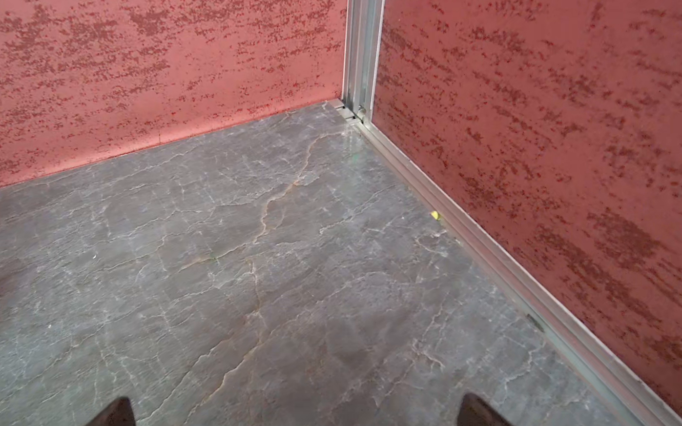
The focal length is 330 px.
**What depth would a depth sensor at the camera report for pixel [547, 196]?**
Its depth is about 29.9 cm.

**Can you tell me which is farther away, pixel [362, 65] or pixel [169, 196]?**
I'd go with pixel [362, 65].

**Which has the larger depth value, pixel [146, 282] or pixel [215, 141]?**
Pixel [215, 141] is the more distant one.

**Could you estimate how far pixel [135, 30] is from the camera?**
Estimated at 31.8 cm.

